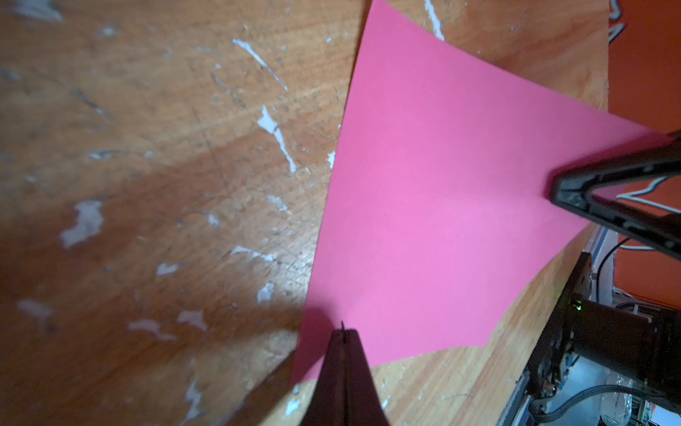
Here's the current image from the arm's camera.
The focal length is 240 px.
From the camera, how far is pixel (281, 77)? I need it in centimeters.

It's about 8.1 cm away.

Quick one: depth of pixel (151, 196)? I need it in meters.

0.064 m from the camera.

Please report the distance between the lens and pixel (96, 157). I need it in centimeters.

It's roughly 5.8 cm from the lens.

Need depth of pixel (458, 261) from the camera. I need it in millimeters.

135 mm, roughly.

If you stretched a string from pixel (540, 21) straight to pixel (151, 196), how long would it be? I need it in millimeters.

approx 290 mm

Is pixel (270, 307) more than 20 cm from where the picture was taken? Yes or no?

No.

